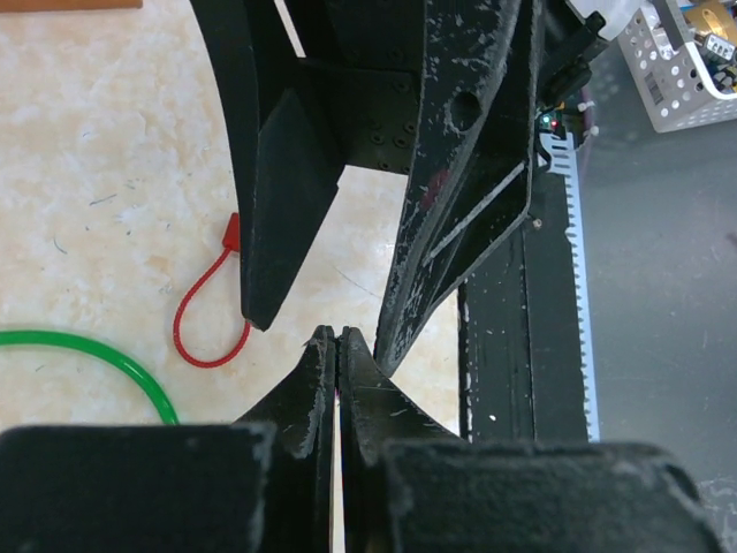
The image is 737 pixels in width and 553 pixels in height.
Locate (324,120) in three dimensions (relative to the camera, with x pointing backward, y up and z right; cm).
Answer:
(-18.3, 5.8, -1.7)

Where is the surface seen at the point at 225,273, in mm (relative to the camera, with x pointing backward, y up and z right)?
(-438, 3, -129)

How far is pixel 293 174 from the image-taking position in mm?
172

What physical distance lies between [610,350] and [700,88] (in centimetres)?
27.6

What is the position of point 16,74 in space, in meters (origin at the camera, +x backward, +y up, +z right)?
(-0.437, 0.188, -0.326)

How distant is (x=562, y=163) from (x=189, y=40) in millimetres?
402

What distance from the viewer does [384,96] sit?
165mm

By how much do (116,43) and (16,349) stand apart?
300 mm

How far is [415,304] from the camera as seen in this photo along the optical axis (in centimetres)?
15.1

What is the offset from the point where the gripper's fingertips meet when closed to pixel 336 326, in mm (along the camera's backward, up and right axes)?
(-301, -26, -20)

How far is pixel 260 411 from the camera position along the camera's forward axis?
8.5cm

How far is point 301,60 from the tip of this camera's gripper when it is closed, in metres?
0.095

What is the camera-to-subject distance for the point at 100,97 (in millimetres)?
449

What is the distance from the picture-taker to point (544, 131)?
1.772 feet

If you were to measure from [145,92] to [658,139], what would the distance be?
545mm

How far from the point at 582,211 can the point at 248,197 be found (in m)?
0.453

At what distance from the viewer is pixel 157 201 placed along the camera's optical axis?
0.439 m

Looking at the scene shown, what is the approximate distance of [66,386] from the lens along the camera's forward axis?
0.390m

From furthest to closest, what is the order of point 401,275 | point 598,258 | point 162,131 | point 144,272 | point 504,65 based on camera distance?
point 598,258 > point 162,131 > point 144,272 > point 401,275 > point 504,65

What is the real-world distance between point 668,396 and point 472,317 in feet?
0.689

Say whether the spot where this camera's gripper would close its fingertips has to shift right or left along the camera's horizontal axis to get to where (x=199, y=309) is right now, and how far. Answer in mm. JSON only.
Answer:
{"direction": "left", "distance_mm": 139}

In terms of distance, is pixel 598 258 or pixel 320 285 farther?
pixel 598 258

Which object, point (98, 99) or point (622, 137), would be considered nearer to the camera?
point (98, 99)

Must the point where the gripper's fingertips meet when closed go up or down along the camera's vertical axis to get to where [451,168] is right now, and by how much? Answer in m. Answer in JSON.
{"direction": "up", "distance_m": 0.047}

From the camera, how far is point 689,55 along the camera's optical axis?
0.504m

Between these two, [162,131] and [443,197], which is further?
[162,131]

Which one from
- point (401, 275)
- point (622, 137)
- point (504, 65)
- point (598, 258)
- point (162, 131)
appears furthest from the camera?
point (622, 137)
